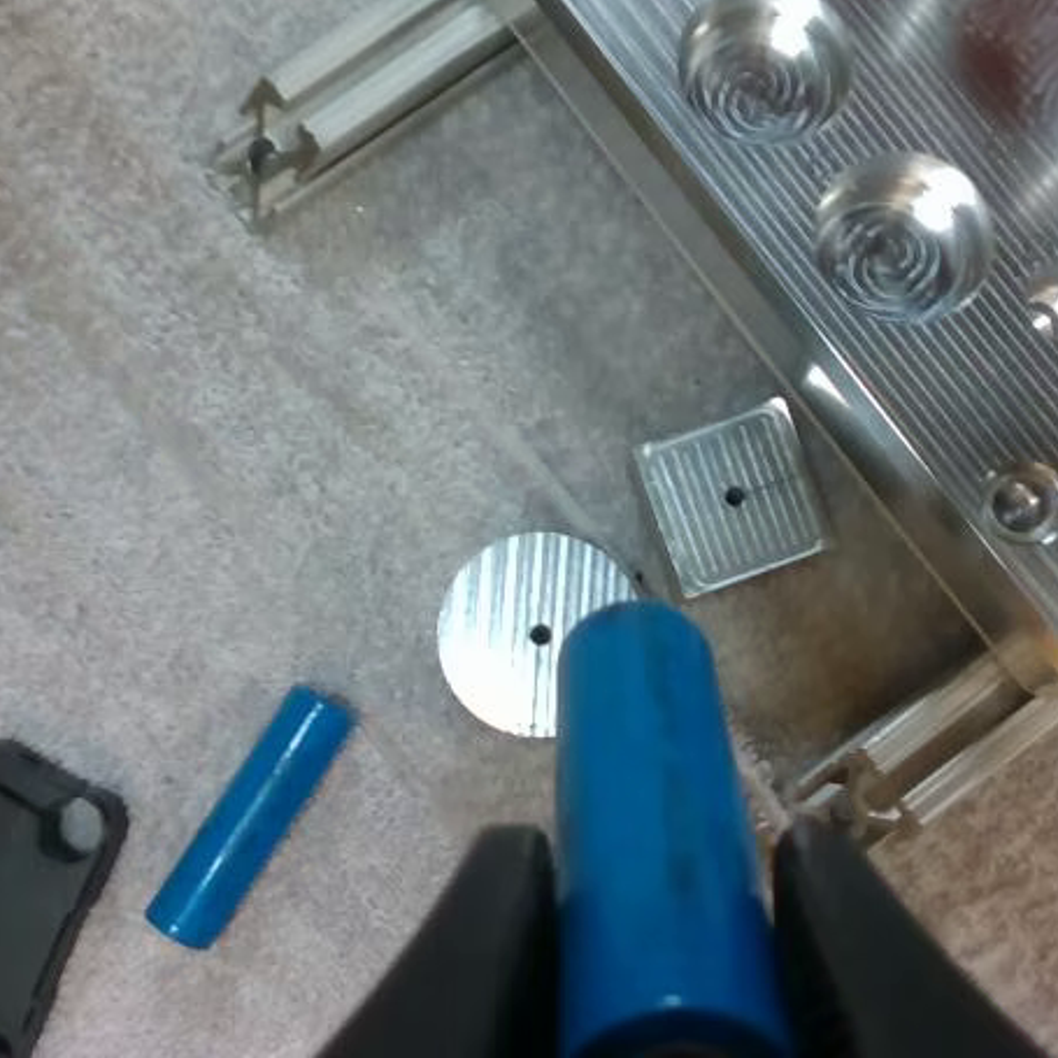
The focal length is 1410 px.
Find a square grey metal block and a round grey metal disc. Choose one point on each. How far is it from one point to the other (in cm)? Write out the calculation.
Square grey metal block: pixel (735, 501), depth ≈ 34.3 cm
Round grey metal disc: pixel (501, 631), depth ≈ 33.7 cm
Difference in the image plane ≈ 6.5 cm
Depth difference = 34.3 - 33.7 = 0.6 cm
Total distance = √(difference in the image plane² + depth difference²) = √(6.5² + 0.6²) = 6.5 cm
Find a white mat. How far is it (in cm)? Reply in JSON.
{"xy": [59, 294], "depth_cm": 37.3}
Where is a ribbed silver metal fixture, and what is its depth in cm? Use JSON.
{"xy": [942, 152], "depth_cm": 32.8}
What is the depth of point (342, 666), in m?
0.362
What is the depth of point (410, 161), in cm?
38.2
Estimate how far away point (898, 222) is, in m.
0.328
